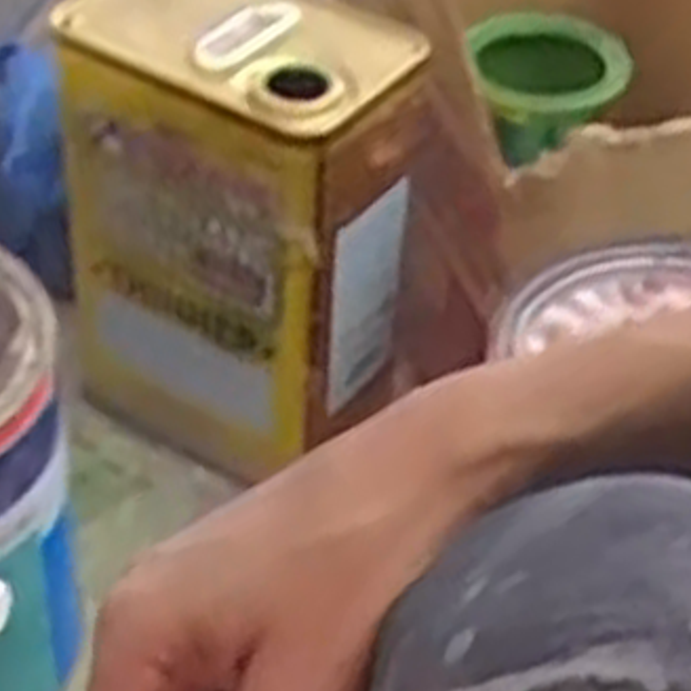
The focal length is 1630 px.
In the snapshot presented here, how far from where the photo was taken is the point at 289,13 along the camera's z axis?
2.603 ft

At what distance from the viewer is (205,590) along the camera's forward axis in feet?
1.350

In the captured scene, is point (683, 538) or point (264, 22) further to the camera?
point (264, 22)

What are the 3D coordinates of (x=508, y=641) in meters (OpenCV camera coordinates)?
(0.035, 0.063, 0.346)

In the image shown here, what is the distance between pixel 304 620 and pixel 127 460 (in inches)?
20.60

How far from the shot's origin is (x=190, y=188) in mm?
790

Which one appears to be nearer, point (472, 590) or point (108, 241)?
point (472, 590)

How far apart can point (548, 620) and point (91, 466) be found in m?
0.613

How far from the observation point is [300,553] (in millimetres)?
411

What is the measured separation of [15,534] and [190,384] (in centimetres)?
17.8

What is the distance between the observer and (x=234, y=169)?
766mm

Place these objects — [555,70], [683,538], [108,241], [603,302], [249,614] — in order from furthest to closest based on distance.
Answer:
1. [555,70]
2. [108,241]
3. [603,302]
4. [249,614]
5. [683,538]

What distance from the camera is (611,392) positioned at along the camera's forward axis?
436 mm

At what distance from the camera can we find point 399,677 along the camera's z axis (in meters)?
0.370

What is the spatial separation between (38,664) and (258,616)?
1.265ft

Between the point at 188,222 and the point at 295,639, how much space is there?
1.392 feet

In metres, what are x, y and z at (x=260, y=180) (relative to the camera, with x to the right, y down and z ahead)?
(-0.040, -0.077, 0.763)

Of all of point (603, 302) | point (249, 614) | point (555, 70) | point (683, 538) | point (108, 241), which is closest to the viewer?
point (683, 538)

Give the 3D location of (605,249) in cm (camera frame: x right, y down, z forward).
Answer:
(11.7, -4.3, 74.6)

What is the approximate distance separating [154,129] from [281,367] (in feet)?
0.456

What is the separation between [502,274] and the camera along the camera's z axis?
81.7cm

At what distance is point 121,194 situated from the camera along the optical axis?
0.821 meters
